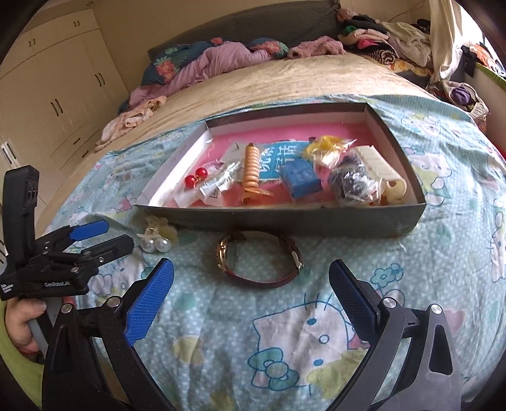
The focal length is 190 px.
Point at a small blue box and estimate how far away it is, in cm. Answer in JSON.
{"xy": [300, 182], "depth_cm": 17.2}
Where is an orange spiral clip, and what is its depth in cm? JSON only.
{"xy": [251, 171], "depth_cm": 20.9}
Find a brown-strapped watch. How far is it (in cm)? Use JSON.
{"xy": [259, 262], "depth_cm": 16.9}
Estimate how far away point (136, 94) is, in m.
1.088
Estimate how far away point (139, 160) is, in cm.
39.8
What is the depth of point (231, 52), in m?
1.100
